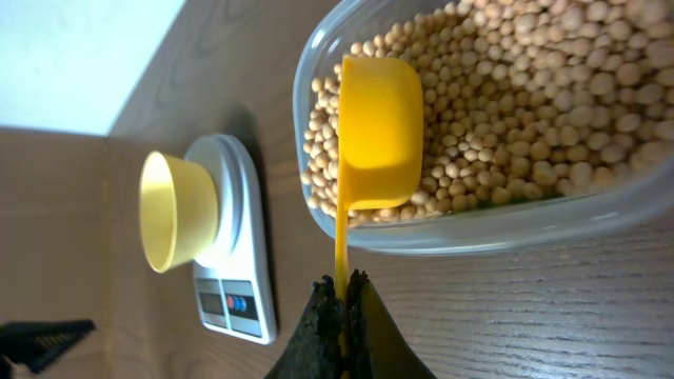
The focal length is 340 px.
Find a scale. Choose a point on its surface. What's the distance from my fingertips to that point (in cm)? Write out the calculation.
Where the fingertips would meet: at (332, 312), depth ≈ 9.5 cm
Scale: at (235, 304), depth ≈ 35.3 cm
Forward = object depth − fingertip depth = 35.3 − 9.5 = 25.8 cm
Right of the fingertips ≈ -10.2 cm
Down from the fingertips ≈ 8.7 cm
Total distance = √(forward² + right² + down²) = √(25.8² + (-10.2)² + 8.7²) = 29.1 cm
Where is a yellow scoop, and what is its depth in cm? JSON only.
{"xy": [380, 88], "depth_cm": 11.9}
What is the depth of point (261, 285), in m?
0.321
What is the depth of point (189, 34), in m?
0.511
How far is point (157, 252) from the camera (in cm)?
36.6
